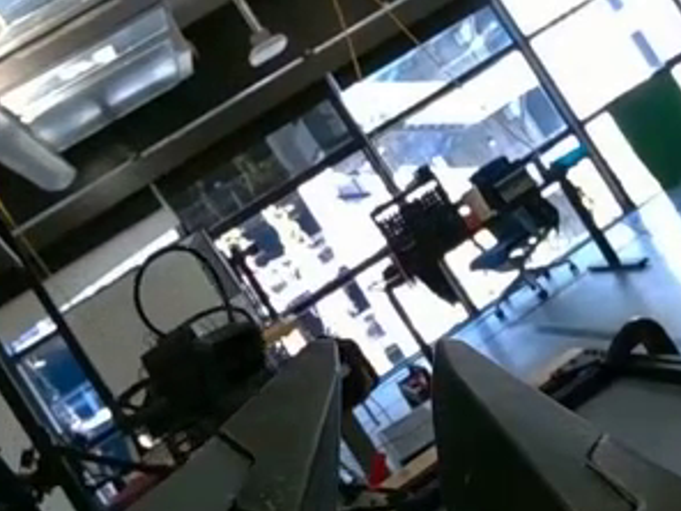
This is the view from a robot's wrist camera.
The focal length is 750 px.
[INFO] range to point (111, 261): 402.1 centimeters.
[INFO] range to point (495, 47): 420.8 centimeters.
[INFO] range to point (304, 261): 402.8 centimeters.
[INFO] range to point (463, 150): 414.2 centimeters.
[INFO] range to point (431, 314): 338.8 centimeters.
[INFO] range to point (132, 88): 345.2 centimeters.
